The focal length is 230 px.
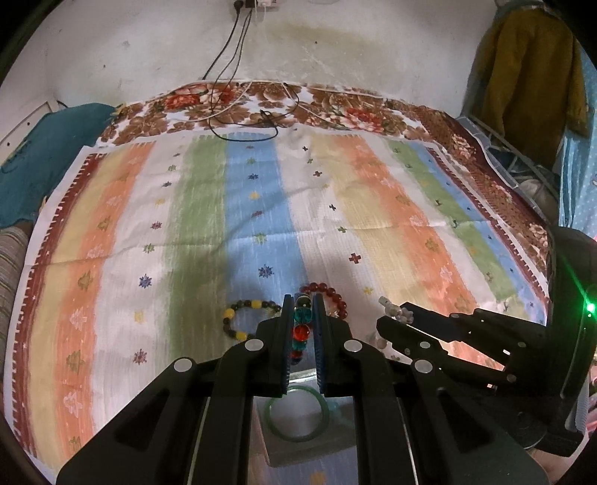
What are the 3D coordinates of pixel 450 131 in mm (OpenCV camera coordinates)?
(717, -554, 835)

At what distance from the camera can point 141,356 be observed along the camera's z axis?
8.36 inches

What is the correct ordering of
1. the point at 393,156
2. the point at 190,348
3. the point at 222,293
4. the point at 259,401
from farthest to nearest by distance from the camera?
the point at 393,156 → the point at 222,293 → the point at 190,348 → the point at 259,401

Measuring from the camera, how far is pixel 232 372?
0.06 m

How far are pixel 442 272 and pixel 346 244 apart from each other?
20.2cm

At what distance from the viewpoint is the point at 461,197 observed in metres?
0.59

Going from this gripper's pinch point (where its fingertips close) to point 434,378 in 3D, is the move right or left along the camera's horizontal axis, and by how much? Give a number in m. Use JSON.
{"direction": "right", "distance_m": 0.042}

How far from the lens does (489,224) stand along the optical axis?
52.6 cm

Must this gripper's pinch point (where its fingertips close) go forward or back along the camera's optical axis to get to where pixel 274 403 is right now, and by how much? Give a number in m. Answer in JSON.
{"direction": "forward", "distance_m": 0.087}

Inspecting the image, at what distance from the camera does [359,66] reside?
2.407 feet

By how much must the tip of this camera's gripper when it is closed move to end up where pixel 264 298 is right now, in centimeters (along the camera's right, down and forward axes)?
(-5.1, 3.7, 17.6)

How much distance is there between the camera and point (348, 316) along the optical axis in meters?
0.30

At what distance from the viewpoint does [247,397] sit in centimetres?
5.4

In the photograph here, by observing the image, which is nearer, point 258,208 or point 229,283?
point 229,283

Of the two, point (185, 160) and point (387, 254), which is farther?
point (185, 160)

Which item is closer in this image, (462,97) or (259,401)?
(259,401)

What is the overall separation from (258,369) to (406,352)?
0.335ft

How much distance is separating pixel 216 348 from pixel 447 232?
0.52 meters

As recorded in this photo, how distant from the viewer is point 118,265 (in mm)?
282

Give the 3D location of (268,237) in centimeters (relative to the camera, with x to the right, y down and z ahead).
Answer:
(-5.5, -1.4, 36.8)

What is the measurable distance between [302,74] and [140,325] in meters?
0.96

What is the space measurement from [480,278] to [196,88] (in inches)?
42.32

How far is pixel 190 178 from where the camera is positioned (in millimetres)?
431

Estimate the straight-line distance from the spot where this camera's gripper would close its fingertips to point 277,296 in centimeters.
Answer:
18.6

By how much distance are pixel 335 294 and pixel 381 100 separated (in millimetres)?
952

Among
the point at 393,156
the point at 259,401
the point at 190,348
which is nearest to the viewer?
the point at 259,401

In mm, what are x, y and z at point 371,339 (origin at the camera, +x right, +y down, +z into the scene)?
(94, 126, 282)
